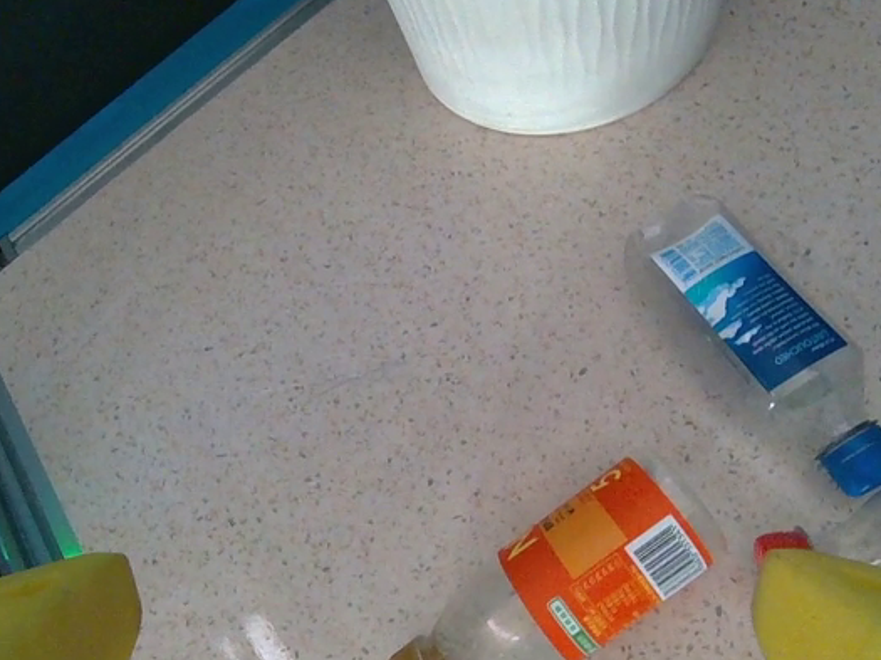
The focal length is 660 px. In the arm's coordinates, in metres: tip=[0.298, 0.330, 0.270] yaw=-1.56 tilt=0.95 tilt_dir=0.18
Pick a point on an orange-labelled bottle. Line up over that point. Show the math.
Orange-labelled bottle: at (591, 578)
Spot straight below the gripper: (558, 643)
Offset right in the image ≈ 0.016 m
Offset up in the image ≈ 0.024 m
Image right, in the arm's axes = (cos(yaw), sin(yaw)) = (cos(-1.56), sin(-1.56)) = (0.011, -1.000)
Image up, in the arm's axes = (-sin(yaw), cos(yaw)) = (1.000, 0.011)
Move = offset right * image right + offset up * image up = 0.016 * (0.011, -1.000) + 0.024 * (1.000, 0.011) = (0.024, -0.016) m
New position = tip + move = (0.298, 0.330) + (0.024, -0.016) = (0.322, 0.314) m
Distance to move = sqrt(0.024^2 + (-0.016)^2) = 0.029 m
Lined up before moving (within 0.02 m)? 0.029 >= 0.02, so no
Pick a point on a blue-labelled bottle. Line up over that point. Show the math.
Blue-labelled bottle: at (759, 326)
Spot straight below the gripper: (558, 643)
Offset right in the image ≈ 0.103 m
Offset up in the image ≈ 0.130 m
Image right, in the arm's axes = (cos(yaw), sin(yaw)) = (cos(-1.56), sin(-1.56)) = (0.011, -1.000)
Image up, in the arm's axes = (-sin(yaw), cos(yaw)) = (1.000, 0.011)
Move = offset right * image right + offset up * image up = 0.103 * (0.011, -1.000) + 0.130 * (1.000, 0.011) = (0.131, -0.102) m
New position = tip + move = (0.298, 0.330) + (0.131, -0.102) = (0.429, 0.228) m
Distance to move = sqrt(0.131^2 + (-0.102)^2) = 0.166 m
Lined up before moving (within 0.02 m)? 0.166 >= 0.02, so no
